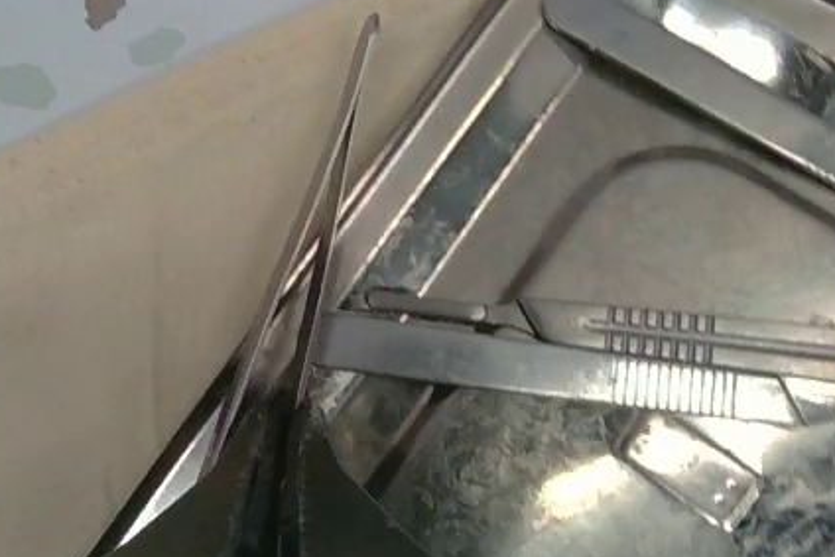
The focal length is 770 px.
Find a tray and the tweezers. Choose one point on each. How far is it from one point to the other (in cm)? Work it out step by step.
Tray: at (546, 176), depth ≈ 15.4 cm
Tweezers: at (633, 357), depth ≈ 15.0 cm
Gap in the image plane ≈ 3.9 cm
Depth gap = 15.4 - 15.0 = 0.4 cm
Distance = √(gap in the image plane² + depth gap²) = √(3.9² + 0.4²) = 3.9 cm
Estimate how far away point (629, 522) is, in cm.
14.8
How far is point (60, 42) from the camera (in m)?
0.15
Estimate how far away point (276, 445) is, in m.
0.12
